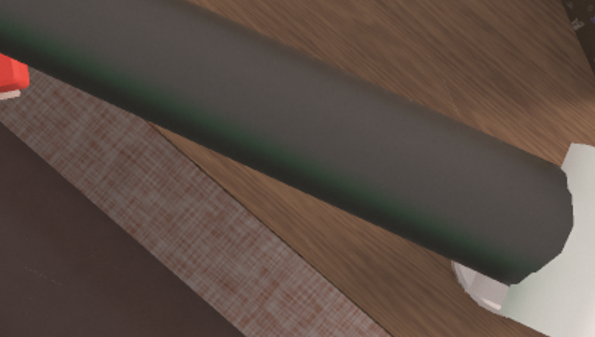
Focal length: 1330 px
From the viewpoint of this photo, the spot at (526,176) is 678 mm away.
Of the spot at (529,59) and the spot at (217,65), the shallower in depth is the spot at (217,65).
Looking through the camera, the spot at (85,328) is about 1105 mm away.
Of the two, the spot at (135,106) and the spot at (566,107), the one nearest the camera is the spot at (135,106).
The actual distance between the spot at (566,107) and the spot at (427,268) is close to 189 mm.
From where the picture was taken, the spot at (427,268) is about 1168 mm away.
